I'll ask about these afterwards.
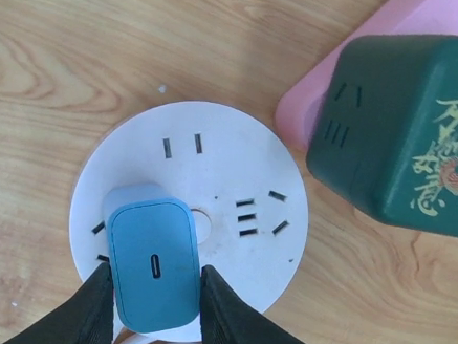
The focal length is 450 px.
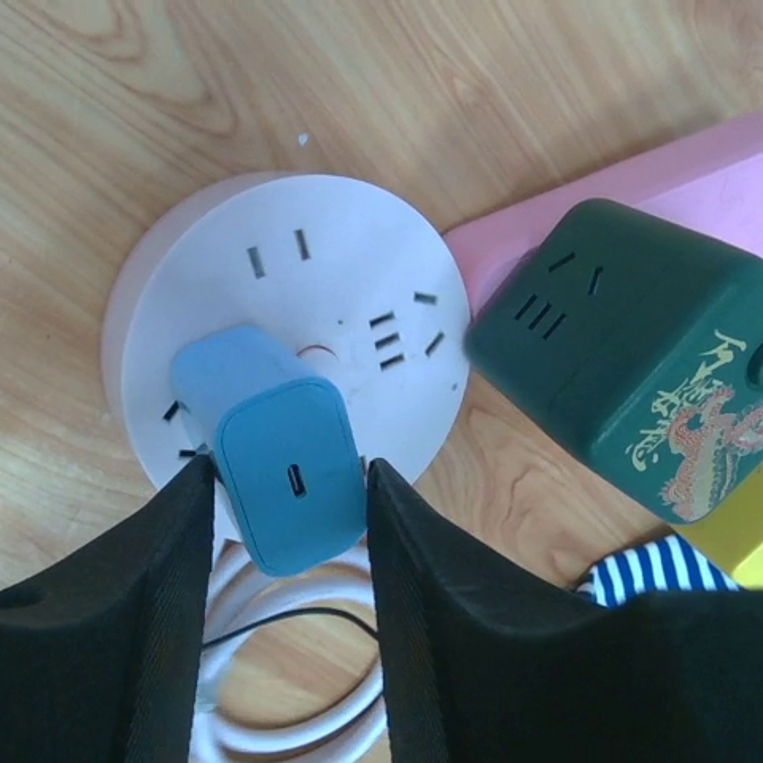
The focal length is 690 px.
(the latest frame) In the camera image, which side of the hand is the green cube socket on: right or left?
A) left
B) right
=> B) right
